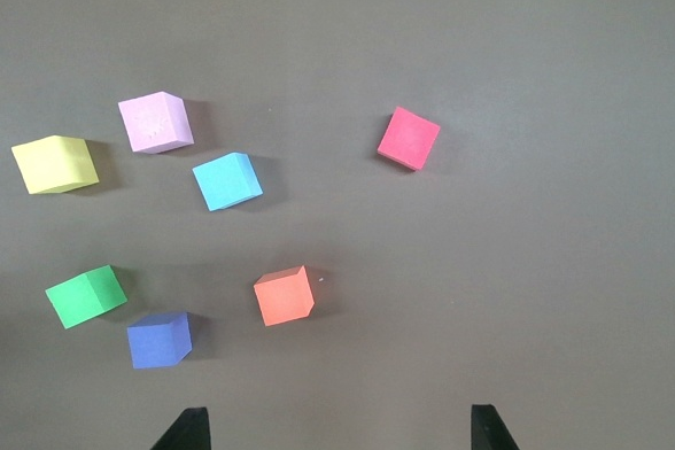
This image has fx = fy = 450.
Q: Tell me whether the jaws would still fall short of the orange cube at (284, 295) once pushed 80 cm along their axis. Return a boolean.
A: false
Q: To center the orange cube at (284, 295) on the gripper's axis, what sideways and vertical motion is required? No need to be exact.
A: Move the gripper 0.10 m to the left and 0.05 m down.
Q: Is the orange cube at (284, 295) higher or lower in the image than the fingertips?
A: In the image, the orange cube at (284, 295) appears higher than the fingertips.
